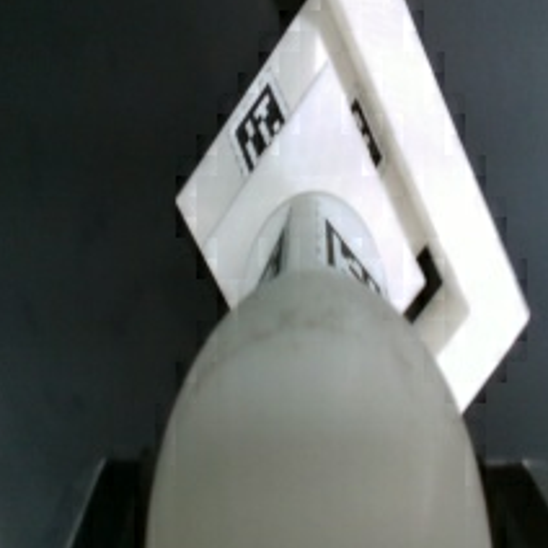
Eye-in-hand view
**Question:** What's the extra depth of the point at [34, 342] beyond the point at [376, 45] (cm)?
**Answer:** 5.0 centimeters.

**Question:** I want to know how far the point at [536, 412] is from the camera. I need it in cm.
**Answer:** 21.2 centimeters.

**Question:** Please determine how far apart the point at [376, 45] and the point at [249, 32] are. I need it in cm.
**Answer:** 6.1 centimeters.

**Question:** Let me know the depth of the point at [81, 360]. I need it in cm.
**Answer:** 21.2 centimeters.

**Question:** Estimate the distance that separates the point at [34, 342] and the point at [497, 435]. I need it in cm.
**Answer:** 24.1 centimeters.

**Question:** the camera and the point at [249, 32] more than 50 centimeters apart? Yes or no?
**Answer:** No.

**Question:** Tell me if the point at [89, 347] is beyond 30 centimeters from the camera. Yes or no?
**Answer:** No.

